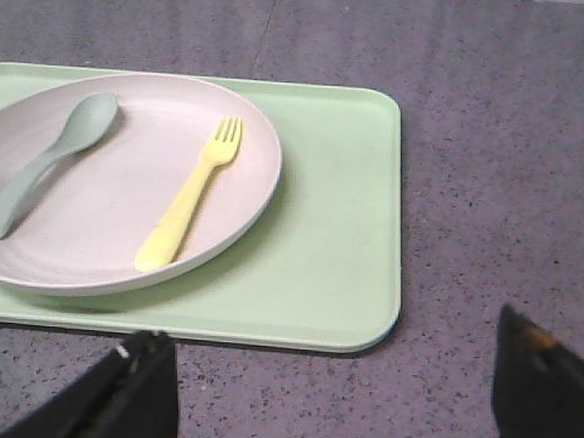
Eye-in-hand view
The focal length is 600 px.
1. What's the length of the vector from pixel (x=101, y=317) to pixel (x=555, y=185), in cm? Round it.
32 centimetres.
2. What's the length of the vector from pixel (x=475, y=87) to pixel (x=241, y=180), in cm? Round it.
24 centimetres.
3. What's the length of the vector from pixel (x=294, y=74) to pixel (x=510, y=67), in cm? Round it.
20 centimetres.
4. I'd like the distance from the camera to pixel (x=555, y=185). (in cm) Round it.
43 centimetres.
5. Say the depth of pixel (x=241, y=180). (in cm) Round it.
44 centimetres.
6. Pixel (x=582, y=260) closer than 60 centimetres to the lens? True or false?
True.
